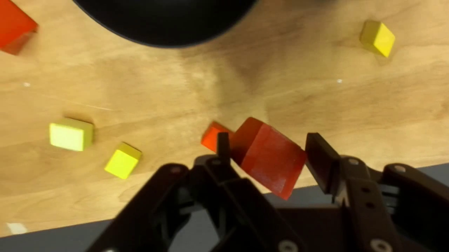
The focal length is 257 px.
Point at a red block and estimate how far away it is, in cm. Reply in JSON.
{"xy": [273, 157], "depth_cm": 15.1}
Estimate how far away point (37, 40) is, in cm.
26.3
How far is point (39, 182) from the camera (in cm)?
35.0
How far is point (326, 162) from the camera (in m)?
0.14
